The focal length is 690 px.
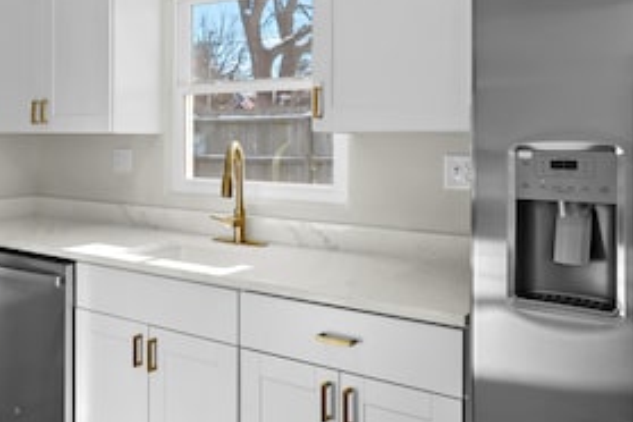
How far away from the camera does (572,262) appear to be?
152 centimetres

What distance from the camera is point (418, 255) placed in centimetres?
259

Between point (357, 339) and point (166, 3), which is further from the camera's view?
point (166, 3)

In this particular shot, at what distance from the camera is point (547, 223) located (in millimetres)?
1602

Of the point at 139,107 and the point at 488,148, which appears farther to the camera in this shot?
the point at 139,107

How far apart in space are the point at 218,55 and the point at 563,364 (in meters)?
2.07

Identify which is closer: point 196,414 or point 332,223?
point 196,414

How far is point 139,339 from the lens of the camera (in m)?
2.45

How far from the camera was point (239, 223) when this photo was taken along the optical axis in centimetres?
289

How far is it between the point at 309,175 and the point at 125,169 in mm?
1047

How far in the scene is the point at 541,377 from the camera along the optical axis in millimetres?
1595

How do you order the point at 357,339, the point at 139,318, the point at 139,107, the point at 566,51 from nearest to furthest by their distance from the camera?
1. the point at 566,51
2. the point at 357,339
3. the point at 139,318
4. the point at 139,107

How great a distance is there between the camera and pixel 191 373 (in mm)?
2349

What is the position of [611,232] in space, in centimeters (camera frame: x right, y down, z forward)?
(58, 4, 151)

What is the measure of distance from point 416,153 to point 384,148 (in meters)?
0.13

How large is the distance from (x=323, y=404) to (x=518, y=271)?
75cm

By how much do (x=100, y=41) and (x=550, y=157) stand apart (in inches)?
82.7

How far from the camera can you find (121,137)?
3385 millimetres

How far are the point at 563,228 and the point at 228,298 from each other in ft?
3.58

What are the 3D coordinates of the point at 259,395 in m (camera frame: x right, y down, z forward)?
(-0.19, 0.57, 2.21)

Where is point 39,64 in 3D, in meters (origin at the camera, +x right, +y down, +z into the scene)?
(-1.33, -0.70, 3.11)

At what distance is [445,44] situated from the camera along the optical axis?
82.3 inches

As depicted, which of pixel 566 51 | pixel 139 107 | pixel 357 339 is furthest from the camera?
pixel 139 107
